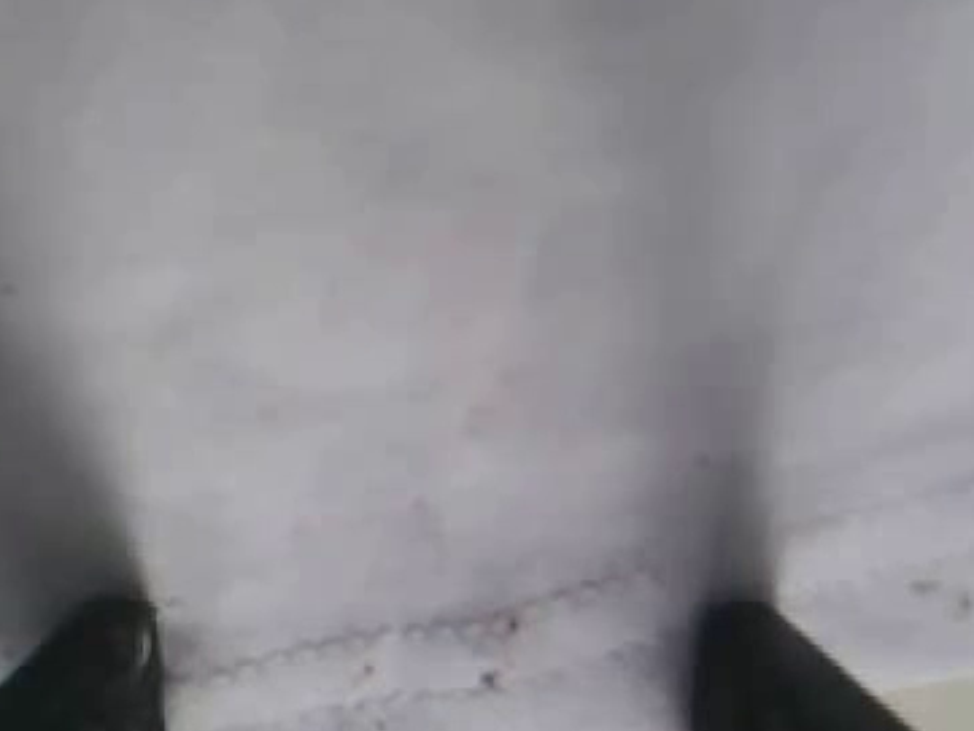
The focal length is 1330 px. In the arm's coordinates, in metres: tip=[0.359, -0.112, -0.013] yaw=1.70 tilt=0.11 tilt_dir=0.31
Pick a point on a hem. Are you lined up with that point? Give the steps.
Hem: at (376, 681)
Spot straight below the gripper: (420, 686)
Offset right in the image ~ -0.004 m
Offset up in the image ~ 0.001 m
Image right, in the arm's axes = (cos(yaw), sin(yaw)) = (cos(1.70), sin(1.70)) = (-0.129, 0.992)
Image up, in the arm's axes = (-sin(yaw), cos(yaw)) = (-0.992, -0.129)
Move = offset right * image right + offset up * image up = -0.004 * (-0.129, 0.992) + 0.001 * (-0.992, -0.129) = (0.000, -0.004) m
Goal = tip + move = (0.359, -0.112) + (0.000, -0.004) = (0.359, -0.116) m
Distance to move = sqrt(0.000**2 + (-0.004)**2) = 0.004 m
Lined up (within 0.02 m)? 0.004 < 0.02, so yes
